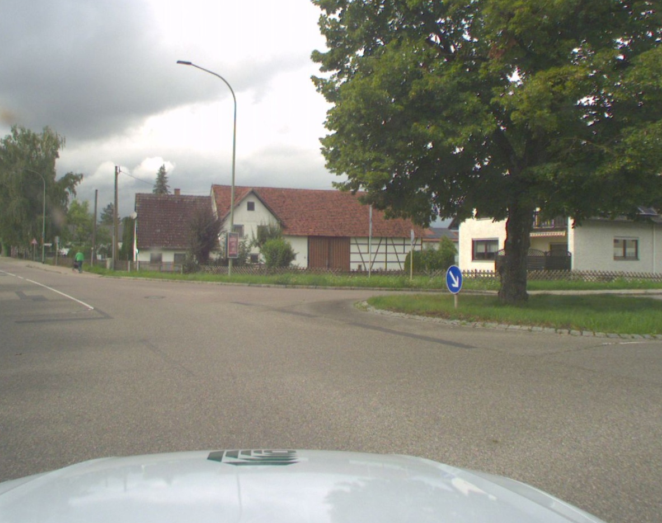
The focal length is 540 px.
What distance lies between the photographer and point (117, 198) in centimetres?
4077

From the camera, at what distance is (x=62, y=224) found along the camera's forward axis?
241 ft

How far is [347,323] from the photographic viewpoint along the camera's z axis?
11.3 metres

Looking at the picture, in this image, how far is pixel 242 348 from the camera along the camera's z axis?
26.6 ft

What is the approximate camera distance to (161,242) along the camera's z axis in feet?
152

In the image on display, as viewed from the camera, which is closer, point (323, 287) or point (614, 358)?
point (614, 358)

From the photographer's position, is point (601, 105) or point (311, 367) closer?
point (311, 367)

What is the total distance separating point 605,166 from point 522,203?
5.99 ft

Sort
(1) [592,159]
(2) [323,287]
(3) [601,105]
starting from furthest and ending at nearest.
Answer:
(2) [323,287], (3) [601,105], (1) [592,159]

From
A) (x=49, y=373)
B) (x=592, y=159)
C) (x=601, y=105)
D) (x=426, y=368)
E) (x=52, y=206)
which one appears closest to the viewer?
(x=49, y=373)

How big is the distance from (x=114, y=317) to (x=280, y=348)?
5326 mm

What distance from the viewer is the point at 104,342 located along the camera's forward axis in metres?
8.46

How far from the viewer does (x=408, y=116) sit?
11937mm

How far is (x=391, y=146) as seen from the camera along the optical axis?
40.2 feet

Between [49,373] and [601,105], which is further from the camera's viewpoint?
[601,105]

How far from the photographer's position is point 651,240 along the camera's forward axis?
35.2 meters

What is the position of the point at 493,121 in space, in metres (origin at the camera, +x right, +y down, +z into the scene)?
(3.65, -3.26, 13.38)

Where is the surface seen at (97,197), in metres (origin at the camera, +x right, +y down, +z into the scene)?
(-19.03, -5.09, 41.28)

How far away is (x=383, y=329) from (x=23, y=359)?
616cm

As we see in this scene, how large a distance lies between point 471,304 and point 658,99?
5733 millimetres

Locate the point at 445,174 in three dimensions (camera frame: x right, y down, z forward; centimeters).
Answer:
(263, -210, 1376)

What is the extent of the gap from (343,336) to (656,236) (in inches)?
1253

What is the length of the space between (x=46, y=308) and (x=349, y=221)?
1650 inches
